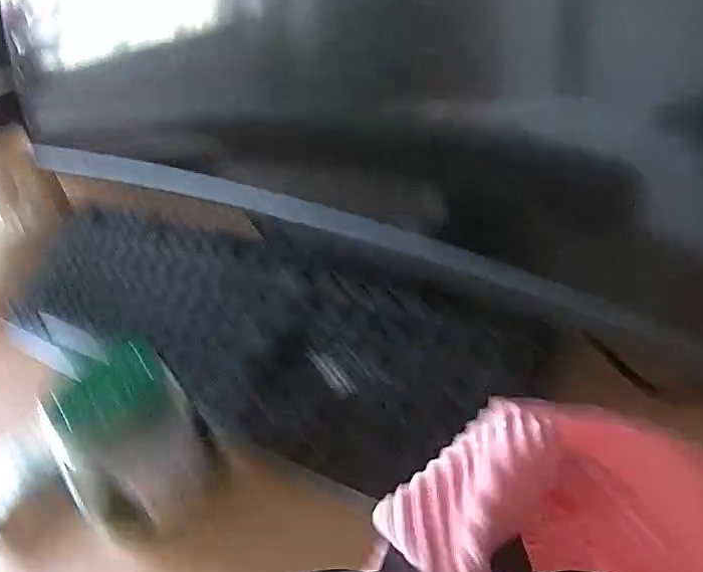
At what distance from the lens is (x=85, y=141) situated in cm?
44.5

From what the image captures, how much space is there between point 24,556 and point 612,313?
31.1cm

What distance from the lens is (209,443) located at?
34.9cm

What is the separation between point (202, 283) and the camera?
415 millimetres

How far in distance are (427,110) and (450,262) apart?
6.0 centimetres

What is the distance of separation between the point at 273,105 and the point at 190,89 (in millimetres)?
61

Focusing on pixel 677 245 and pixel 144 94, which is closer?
pixel 677 245

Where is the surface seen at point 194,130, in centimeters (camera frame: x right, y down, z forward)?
(-7.9, -7.8, 35.6)

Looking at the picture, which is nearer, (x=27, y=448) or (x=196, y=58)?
(x=196, y=58)

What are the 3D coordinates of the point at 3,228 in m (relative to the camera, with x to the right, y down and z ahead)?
(-0.287, -0.051, 0.554)

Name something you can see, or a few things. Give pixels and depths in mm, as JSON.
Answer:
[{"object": "monitor", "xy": [544, 18], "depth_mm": 200}, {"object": "keyboard", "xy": [283, 350], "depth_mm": 361}]

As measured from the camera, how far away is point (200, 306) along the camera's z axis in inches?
15.85

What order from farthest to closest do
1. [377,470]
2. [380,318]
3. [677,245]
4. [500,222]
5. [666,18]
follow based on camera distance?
[380,318] → [377,470] → [500,222] → [677,245] → [666,18]

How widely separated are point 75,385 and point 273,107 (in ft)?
0.52

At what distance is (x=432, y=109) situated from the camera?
0.811 ft

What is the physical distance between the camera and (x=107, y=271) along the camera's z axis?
461mm

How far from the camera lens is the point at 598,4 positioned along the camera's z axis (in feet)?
0.61

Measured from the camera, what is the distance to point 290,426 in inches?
13.09
